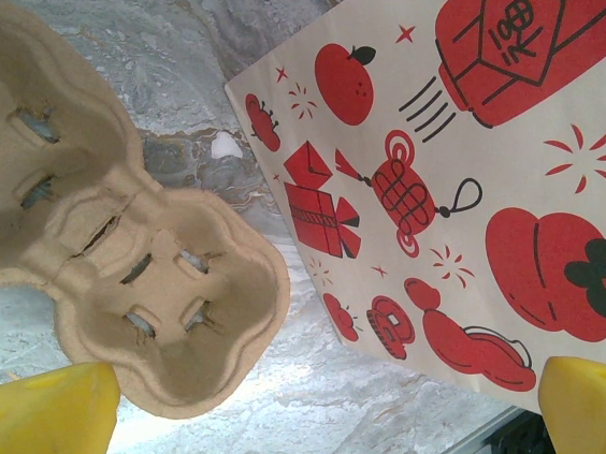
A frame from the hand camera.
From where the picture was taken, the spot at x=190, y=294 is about 25.9 cm away.
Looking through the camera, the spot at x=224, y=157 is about 27.8 cm away.
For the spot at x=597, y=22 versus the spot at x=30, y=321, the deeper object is the spot at x=30, y=321.
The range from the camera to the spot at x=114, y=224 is 19.5 cm.
